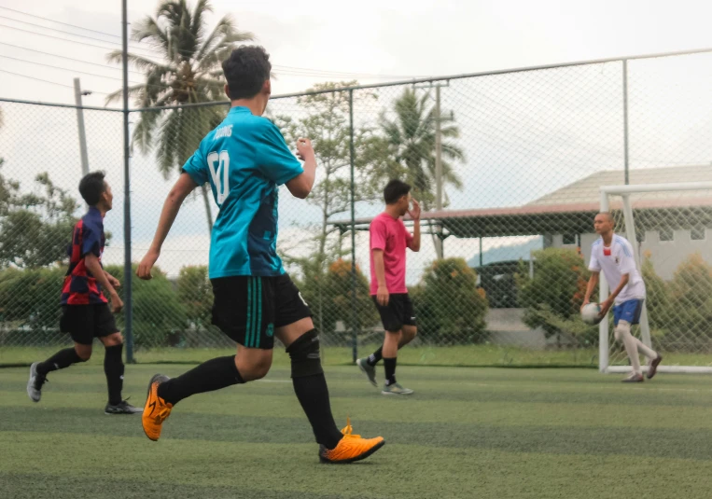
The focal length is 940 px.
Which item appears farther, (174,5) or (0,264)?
(174,5)

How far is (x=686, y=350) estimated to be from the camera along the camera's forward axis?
36.3 ft

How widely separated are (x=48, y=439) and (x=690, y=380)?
22.5ft

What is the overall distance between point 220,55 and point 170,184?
966 inches

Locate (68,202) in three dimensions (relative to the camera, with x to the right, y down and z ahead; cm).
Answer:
(-414, -67, 1353)

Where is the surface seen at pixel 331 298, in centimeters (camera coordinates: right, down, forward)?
(-34, 67, 1298)

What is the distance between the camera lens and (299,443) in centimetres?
514

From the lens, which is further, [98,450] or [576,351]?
[576,351]

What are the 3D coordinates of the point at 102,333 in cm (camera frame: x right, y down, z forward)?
(-189, 63, 701)

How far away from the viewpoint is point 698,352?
11000 millimetres

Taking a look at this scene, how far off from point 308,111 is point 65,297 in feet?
20.9

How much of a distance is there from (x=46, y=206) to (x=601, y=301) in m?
7.60

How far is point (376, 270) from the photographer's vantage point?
800cm

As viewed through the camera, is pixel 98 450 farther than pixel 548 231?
No

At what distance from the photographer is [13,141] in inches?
513

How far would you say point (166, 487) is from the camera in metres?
3.77

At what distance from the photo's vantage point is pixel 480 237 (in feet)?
39.1

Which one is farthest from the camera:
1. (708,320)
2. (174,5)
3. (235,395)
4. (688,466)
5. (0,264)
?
(174,5)

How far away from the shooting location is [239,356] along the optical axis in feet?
13.6

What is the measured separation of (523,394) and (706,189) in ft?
12.5

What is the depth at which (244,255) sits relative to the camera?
4090 millimetres

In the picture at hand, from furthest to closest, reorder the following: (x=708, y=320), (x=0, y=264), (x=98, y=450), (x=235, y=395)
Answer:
(x=0, y=264), (x=708, y=320), (x=235, y=395), (x=98, y=450)

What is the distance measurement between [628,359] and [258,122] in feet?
26.6
